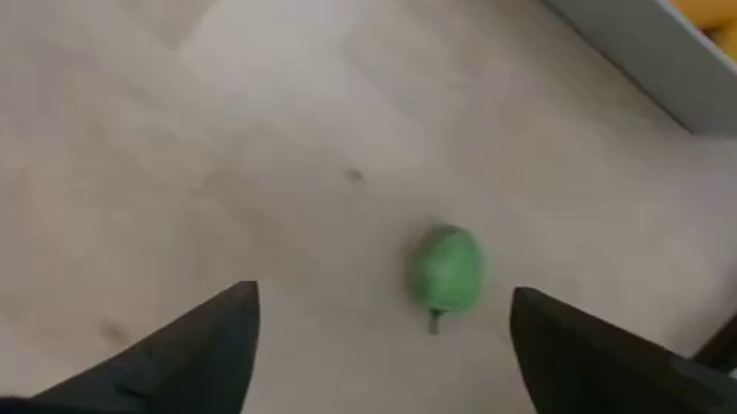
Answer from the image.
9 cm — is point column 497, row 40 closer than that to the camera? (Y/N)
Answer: N.
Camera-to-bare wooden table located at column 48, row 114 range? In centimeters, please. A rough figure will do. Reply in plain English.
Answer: The depth is 20 cm.
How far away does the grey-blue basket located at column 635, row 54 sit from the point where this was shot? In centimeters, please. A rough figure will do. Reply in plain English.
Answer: About 21 cm from the camera.
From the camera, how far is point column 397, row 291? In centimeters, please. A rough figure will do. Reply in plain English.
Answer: 23 cm, roughly.
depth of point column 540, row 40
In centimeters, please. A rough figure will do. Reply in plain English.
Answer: Depth: 22 cm.
